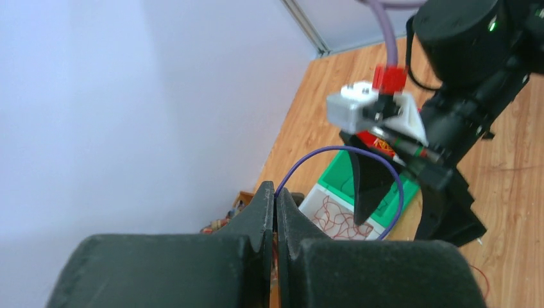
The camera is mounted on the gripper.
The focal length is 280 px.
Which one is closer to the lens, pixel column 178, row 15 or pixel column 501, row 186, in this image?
pixel column 501, row 186
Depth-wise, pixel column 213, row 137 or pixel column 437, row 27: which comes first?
pixel column 437, row 27
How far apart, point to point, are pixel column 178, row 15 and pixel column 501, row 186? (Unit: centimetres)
79.4
